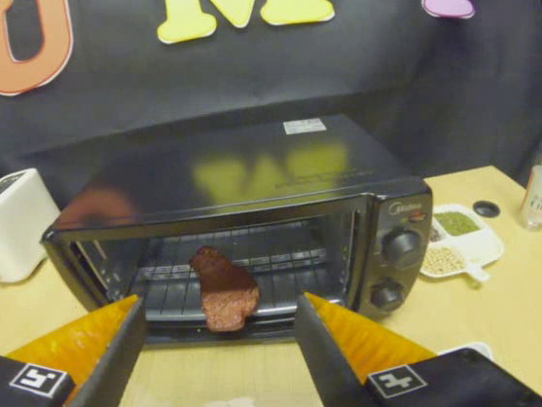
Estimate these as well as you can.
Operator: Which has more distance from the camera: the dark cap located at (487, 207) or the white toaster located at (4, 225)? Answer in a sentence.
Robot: Between the white toaster located at (4, 225) and the dark cap located at (487, 207), the one lying at greater depth is the dark cap.
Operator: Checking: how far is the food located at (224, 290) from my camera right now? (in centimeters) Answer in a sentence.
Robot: Relative to the camera, the food located at (224, 290) sits at a depth of 29.8 cm.
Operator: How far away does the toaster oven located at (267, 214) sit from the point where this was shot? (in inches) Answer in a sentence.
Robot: The estimated depth of the toaster oven located at (267, 214) from the camera is 8.4 in.
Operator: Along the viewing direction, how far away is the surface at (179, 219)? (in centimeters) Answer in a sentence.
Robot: The distance between the lens and the surface at (179, 219) is 21.2 cm.
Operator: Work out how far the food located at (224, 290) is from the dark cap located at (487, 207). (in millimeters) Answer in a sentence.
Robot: A string stretched from the food located at (224, 290) to the dark cap located at (487, 207) would measure 458 mm.
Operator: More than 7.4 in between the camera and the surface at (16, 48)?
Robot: Yep
